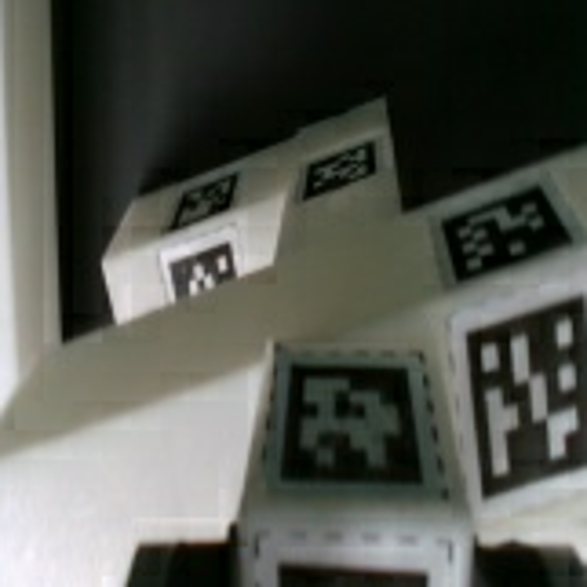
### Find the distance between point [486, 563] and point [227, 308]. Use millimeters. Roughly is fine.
67 mm

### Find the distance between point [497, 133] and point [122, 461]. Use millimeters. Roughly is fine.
139 mm

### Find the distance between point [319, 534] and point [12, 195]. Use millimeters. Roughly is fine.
150 mm

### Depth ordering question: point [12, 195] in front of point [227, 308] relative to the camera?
nope

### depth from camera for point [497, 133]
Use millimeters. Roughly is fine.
193 mm

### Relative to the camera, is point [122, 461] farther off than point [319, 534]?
yep

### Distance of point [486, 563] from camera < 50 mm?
nope

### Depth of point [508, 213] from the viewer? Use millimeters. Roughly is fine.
113 mm

